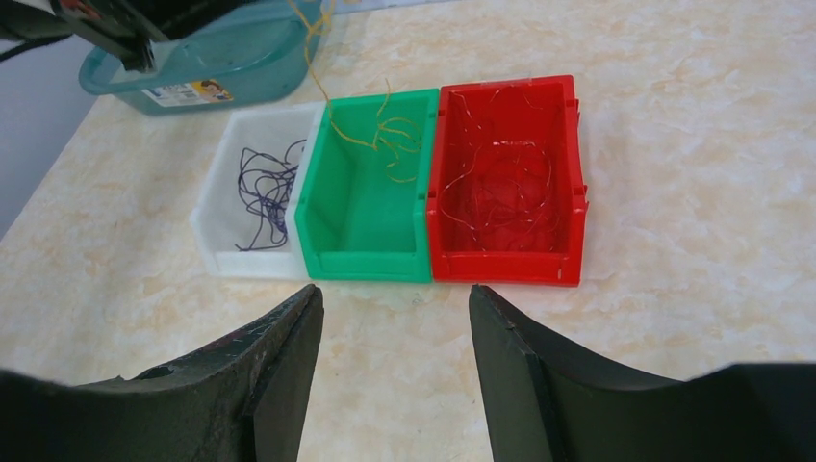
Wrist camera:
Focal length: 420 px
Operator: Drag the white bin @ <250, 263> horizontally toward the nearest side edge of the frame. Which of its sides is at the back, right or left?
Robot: Right
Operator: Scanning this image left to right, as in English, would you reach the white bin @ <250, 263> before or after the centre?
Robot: Before
